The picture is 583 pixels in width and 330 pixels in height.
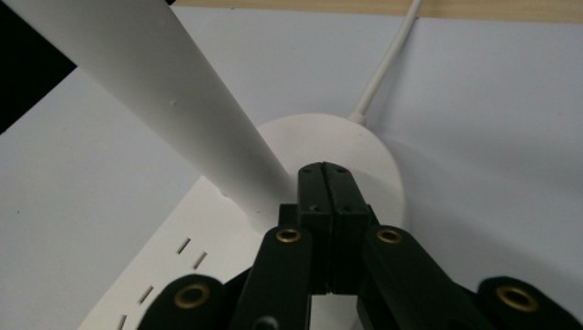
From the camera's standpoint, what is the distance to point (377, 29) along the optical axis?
0.210m

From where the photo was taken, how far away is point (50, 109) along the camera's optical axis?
355 mm

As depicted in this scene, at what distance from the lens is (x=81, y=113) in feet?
1.033

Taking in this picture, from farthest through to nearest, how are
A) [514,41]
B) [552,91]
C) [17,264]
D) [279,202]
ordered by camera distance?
[17,264], [514,41], [552,91], [279,202]

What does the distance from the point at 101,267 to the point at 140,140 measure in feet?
0.335

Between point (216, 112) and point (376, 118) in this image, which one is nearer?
point (216, 112)

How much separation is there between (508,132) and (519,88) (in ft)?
0.092

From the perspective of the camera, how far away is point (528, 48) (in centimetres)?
15.6

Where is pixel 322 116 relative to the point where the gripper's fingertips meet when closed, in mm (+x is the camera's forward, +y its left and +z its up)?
(31, -6, 30)

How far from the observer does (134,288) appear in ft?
0.425

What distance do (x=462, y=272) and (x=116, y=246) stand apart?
0.193 metres

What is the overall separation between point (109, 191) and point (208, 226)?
0.443ft

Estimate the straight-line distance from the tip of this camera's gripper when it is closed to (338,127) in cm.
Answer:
3.5

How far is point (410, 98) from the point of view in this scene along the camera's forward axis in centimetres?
16.7

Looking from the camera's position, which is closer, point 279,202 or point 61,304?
point 279,202

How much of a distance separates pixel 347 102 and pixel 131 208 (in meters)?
0.161

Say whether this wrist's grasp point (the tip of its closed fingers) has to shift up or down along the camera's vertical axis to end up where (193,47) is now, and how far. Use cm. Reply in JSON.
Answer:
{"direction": "up", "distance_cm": 3.3}

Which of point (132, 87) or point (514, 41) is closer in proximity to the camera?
point (132, 87)

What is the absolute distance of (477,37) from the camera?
0.172 metres

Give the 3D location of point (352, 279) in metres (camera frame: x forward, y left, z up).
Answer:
(0.074, -0.015, -0.029)

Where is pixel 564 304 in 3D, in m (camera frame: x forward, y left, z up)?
(0.099, -0.090, -0.046)

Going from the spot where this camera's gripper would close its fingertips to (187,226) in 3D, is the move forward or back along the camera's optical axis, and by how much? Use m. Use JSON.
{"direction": "forward", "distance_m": 0.024}

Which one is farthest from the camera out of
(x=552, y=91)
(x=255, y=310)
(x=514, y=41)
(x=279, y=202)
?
(x=514, y=41)

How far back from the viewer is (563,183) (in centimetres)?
11.7

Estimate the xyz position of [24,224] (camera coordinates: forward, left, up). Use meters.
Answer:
(0.244, 0.219, -0.049)

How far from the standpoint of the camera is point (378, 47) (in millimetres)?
199

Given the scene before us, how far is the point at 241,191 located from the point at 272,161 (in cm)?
1.4
